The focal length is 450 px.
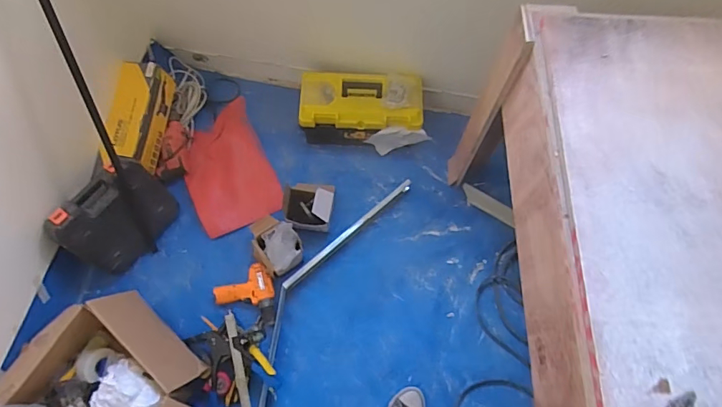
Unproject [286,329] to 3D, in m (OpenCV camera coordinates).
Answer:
(-0.220, 0.370, 1.319)

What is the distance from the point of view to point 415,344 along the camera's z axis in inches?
52.39

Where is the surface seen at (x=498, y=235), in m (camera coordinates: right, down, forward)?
(0.446, 0.104, 1.457)

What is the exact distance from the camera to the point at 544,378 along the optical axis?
809mm

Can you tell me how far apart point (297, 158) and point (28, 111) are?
73.8cm

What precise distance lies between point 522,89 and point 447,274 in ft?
2.128

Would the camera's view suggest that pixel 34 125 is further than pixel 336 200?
No

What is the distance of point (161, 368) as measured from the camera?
1.153 meters

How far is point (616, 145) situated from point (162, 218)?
121.3cm

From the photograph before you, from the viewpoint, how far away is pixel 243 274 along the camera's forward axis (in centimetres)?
137.0

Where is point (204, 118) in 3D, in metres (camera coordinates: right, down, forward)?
(-0.539, -0.292, 1.544)

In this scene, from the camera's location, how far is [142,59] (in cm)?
144.1

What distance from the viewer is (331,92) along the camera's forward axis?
1414 millimetres

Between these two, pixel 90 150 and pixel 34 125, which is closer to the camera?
pixel 34 125

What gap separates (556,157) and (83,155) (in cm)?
121.4

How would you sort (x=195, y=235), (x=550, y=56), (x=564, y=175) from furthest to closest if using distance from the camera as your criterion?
(x=195, y=235)
(x=550, y=56)
(x=564, y=175)

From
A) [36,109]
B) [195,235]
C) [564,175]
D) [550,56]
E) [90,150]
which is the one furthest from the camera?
[195,235]

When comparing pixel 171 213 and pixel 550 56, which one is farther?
pixel 171 213

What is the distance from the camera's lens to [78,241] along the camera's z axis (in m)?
1.193

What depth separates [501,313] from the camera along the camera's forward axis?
1.373 meters

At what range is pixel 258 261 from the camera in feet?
4.442

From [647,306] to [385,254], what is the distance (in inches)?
32.35

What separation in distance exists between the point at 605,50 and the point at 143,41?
131.2 cm
